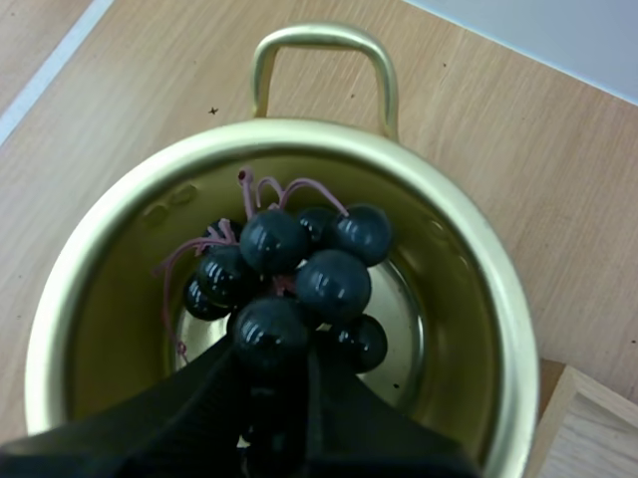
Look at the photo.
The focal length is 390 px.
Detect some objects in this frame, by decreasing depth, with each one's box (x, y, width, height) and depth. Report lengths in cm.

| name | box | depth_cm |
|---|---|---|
| wooden box | [524, 360, 114, 118] | 16.9 |
| gold metal pot | [26, 24, 512, 454] | 15.2 |

